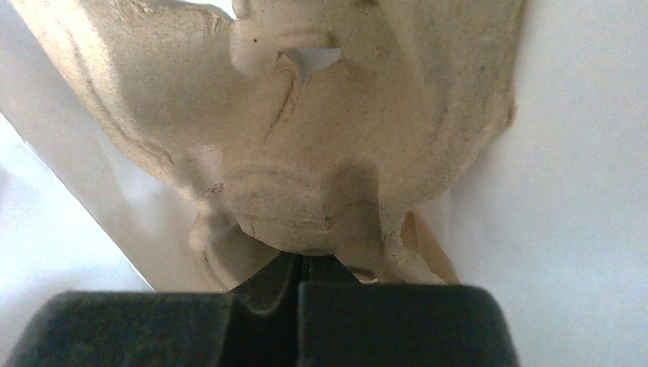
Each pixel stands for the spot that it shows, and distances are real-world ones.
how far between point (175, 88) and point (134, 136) It comes to 2.1 centimeters.
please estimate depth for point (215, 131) I'd estimate 11.4 centimeters.
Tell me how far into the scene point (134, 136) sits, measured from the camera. About 10.9 centimeters from the camera.
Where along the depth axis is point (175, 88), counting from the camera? Roughly 10.6 centimeters.
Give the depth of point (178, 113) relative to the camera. Roughly 11.0 centimeters.
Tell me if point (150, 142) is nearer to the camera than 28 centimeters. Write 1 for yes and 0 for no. 1
